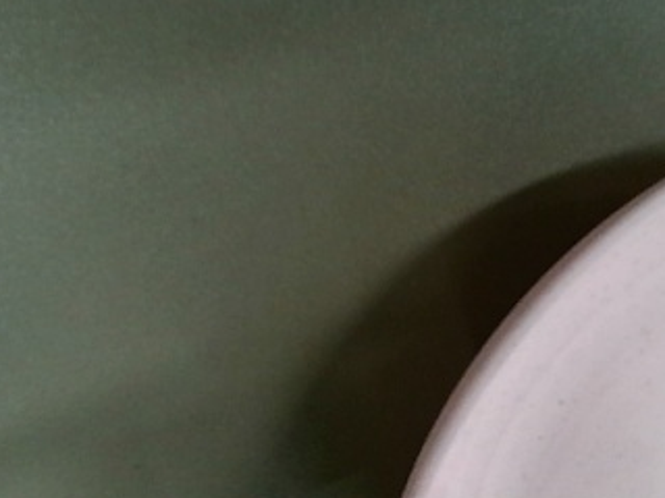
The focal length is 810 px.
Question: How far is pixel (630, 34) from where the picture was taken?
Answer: Approximately 149 mm.

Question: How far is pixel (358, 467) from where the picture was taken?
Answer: Approximately 161 mm.

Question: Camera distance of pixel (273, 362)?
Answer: Approximately 153 mm.

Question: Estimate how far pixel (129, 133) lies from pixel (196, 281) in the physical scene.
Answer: Approximately 27 mm.

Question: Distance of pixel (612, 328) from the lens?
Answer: Approximately 156 mm.

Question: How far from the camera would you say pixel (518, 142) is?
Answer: Approximately 151 mm.

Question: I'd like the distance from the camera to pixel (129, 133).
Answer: Approximately 141 mm.

